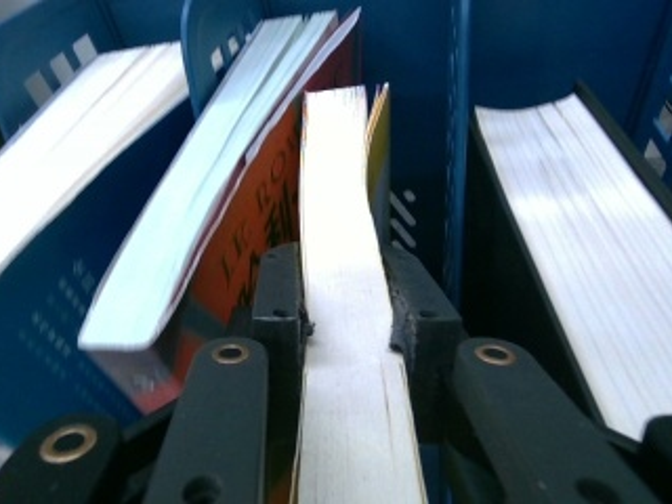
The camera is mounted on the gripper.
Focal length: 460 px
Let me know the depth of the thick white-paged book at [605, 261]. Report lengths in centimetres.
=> 12.2 cm.
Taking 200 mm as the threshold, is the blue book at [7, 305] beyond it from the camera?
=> No.
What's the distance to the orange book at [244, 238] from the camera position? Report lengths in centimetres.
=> 10.1 cm.
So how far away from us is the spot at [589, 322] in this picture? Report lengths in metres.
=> 0.110 m.
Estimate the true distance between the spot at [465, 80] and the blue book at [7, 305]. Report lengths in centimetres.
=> 13.2 cm.
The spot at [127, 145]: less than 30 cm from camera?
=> Yes.
